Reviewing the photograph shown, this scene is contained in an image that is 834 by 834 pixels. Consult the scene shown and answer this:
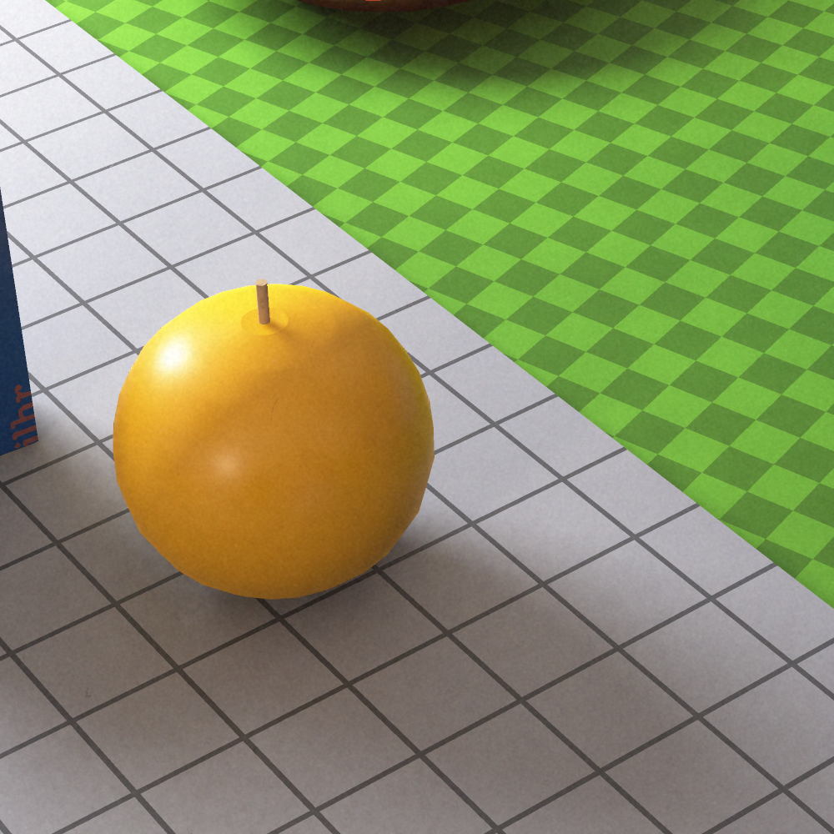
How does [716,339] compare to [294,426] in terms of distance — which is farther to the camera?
[716,339]

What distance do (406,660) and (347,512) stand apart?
40mm

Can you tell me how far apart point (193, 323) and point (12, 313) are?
65 millimetres

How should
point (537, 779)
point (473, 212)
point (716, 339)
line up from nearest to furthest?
point (537, 779)
point (716, 339)
point (473, 212)

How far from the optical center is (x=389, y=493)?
1.847ft

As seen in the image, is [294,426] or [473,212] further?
[473,212]

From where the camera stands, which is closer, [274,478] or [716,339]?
[274,478]

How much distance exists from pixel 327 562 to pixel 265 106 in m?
0.24

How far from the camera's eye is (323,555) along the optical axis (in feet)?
1.84

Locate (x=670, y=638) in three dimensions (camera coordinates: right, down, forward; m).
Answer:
(0.056, 0.049, 0.578)

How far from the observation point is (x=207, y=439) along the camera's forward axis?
55.1cm

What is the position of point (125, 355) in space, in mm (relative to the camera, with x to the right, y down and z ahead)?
(-74, -16, 668)

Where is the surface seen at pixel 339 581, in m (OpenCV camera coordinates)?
(-0.017, 0.036, 0.575)

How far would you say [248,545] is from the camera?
1.827 ft

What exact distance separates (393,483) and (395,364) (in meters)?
0.03

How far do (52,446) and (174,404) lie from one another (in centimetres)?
9.1

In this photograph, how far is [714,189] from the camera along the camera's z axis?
72.6cm

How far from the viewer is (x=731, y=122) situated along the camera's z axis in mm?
754

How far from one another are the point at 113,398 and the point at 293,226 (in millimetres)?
87

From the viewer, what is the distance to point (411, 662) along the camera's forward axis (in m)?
0.57

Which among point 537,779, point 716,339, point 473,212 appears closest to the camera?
point 537,779

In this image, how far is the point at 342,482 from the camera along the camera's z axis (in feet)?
1.82

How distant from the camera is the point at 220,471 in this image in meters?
0.55
